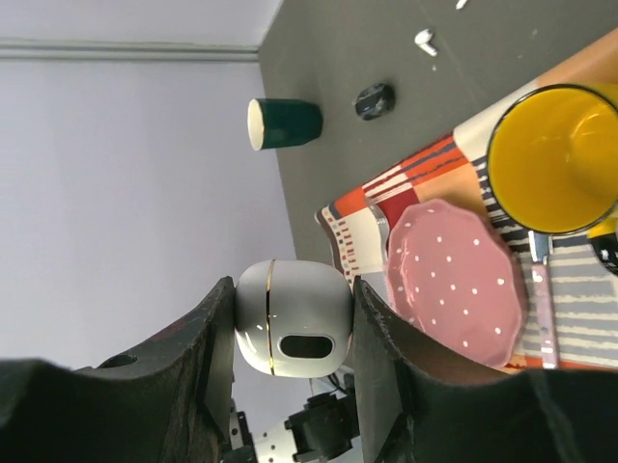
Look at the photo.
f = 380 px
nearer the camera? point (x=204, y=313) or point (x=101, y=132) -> point (x=204, y=313)
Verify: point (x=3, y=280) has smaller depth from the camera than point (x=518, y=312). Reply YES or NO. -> NO
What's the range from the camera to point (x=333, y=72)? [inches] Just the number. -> 23.3
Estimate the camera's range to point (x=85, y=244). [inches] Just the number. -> 29.8
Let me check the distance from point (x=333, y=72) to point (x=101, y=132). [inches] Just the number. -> 20.2
